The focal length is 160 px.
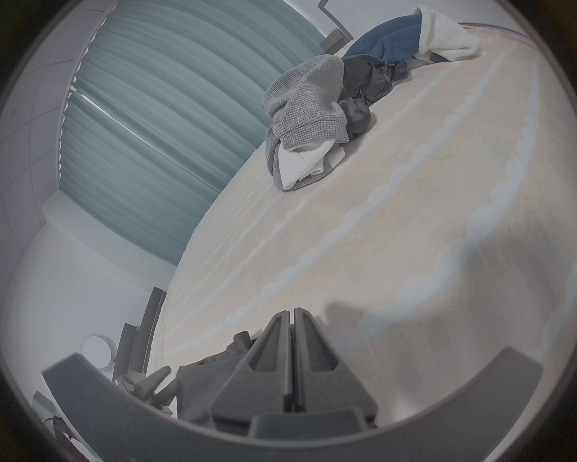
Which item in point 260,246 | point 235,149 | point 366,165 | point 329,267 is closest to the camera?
point 329,267

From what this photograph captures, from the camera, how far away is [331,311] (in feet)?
0.333

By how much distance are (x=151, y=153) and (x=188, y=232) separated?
3.323 ft

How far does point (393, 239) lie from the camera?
0.094m

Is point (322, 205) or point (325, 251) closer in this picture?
point (325, 251)

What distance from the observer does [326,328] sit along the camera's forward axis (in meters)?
0.097

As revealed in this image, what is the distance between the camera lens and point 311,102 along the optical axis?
146 mm

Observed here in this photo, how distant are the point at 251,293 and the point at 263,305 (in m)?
0.031

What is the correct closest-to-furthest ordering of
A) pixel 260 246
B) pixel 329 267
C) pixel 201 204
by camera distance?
pixel 329 267, pixel 260 246, pixel 201 204

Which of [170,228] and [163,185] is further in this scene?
[170,228]

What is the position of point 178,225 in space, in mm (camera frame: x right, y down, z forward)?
(-1353, -70, 1695)

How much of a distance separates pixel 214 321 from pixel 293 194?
0.779ft

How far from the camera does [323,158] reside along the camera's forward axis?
180mm

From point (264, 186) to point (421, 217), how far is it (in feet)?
1.075

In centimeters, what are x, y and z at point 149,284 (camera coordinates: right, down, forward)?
(-201.2, 76.8, 172.4)

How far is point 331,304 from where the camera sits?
105 mm

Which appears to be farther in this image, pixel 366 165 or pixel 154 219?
pixel 154 219

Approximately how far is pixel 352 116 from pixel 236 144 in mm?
1338

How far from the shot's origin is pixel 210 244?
1.572 ft

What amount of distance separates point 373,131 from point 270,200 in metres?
0.201

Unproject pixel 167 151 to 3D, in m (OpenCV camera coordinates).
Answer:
(-1.131, -0.749, 1.135)

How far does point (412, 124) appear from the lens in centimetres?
12.0

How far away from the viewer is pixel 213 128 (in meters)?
1.103
